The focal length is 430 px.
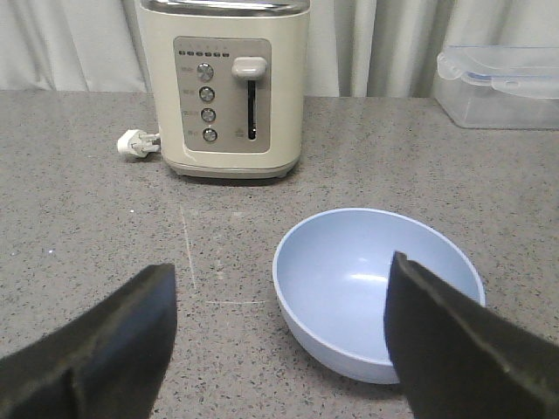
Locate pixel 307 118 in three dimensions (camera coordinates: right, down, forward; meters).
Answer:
(0.038, -0.100, 0.594)

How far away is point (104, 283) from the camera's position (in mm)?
338

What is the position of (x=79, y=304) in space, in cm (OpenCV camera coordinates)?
(-15.0, 8.5, 32.1)

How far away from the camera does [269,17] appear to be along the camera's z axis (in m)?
0.352

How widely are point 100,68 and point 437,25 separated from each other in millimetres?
499

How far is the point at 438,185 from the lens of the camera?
46.3cm

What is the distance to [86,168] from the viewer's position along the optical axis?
1.555 feet

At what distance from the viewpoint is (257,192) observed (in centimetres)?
44.4

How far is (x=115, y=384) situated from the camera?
7.6 cm

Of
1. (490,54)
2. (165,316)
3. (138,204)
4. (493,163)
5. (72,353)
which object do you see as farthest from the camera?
(490,54)

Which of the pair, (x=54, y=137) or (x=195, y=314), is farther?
(x=54, y=137)

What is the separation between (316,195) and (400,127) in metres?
0.202

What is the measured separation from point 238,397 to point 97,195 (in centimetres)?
26.1

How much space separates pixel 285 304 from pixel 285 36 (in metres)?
0.226

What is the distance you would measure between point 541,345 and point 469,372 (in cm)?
1.2

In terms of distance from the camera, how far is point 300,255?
31.9 cm

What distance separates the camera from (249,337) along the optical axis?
301mm

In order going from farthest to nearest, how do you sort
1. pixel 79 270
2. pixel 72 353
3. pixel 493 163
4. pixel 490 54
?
pixel 490 54, pixel 493 163, pixel 79 270, pixel 72 353

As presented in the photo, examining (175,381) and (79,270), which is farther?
(79,270)

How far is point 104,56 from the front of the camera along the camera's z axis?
0.623m

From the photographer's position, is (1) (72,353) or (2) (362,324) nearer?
(1) (72,353)

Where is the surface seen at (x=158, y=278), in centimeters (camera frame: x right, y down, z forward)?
(-2.7, 1.9, 9.5)

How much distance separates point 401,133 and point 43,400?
0.545 m
